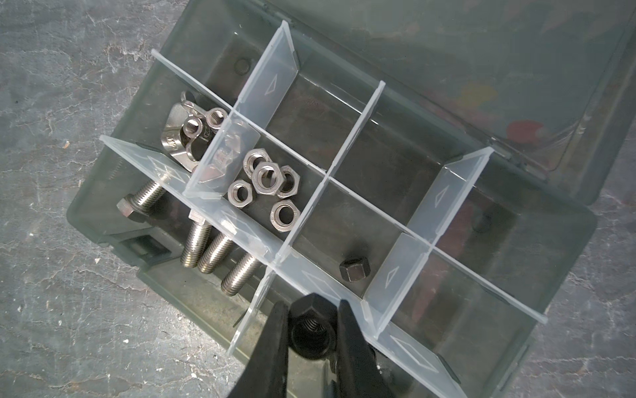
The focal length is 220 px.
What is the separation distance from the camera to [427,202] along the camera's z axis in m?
0.17

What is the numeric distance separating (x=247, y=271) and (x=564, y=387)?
0.26 metres

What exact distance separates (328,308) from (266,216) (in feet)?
0.39

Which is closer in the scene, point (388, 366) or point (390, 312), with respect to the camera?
point (390, 312)

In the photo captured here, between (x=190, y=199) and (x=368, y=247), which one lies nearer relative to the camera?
(x=190, y=199)

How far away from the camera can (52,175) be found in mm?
222

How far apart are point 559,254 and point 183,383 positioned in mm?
304

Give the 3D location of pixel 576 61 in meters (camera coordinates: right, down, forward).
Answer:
(0.210, -0.096, 0.177)

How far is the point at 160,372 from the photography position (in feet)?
0.67

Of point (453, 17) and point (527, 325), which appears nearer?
point (527, 325)

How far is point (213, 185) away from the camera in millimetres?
169

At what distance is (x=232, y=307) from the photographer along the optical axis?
0.18 metres

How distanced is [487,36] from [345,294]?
0.749 ft

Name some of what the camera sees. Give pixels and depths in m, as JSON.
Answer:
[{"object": "black metal hex nut", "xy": [311, 332], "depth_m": 0.089}]

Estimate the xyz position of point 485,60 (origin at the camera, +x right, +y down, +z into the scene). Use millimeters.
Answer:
(143, -101, 184)

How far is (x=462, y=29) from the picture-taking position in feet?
0.61

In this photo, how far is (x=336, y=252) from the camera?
0.19 metres

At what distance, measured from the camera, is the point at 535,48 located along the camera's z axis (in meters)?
0.18
